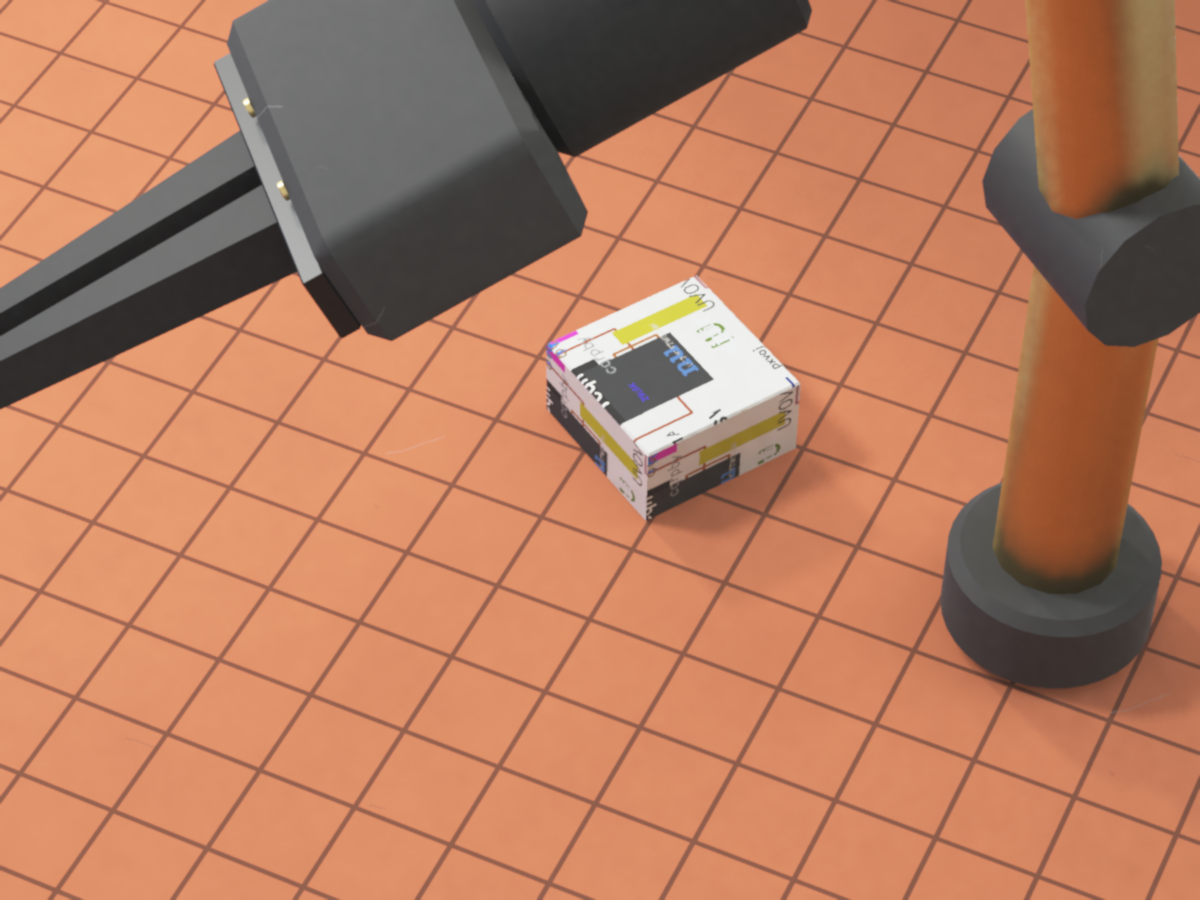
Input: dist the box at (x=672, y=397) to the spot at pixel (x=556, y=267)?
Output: about 0.4 ft
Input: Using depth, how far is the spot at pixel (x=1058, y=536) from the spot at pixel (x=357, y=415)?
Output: about 0.9 ft
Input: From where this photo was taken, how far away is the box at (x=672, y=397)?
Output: about 3.9 ft
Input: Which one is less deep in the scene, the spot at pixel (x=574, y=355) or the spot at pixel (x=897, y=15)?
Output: the spot at pixel (x=574, y=355)
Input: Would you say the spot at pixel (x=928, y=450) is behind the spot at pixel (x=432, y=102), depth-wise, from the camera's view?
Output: yes
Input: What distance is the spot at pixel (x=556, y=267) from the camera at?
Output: about 4.2 ft
